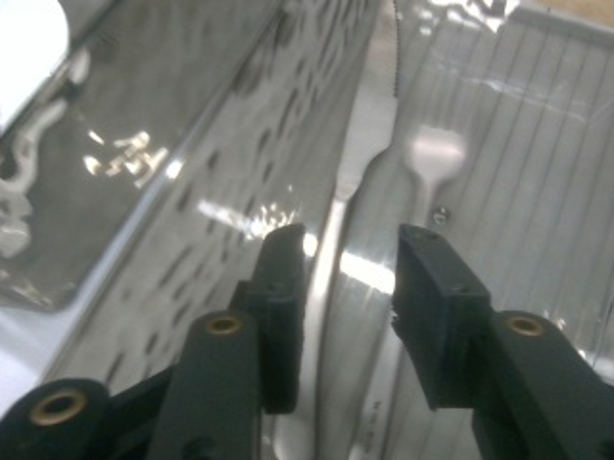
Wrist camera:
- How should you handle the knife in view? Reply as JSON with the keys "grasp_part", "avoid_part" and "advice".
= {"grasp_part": "handle", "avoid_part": "serrated blade", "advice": "Grip the smooth handle firmly, lift slowly and keep the blade pointed away from people."}
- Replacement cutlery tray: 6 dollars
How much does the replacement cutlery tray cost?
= 6 dollars
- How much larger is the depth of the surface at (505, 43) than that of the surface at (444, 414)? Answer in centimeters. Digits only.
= 4.9
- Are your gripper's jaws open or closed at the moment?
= My gripper is open, with a gap between the two jaws.
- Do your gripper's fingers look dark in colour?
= Yes, they're dark.
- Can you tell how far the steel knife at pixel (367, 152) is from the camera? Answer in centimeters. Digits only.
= 19.3
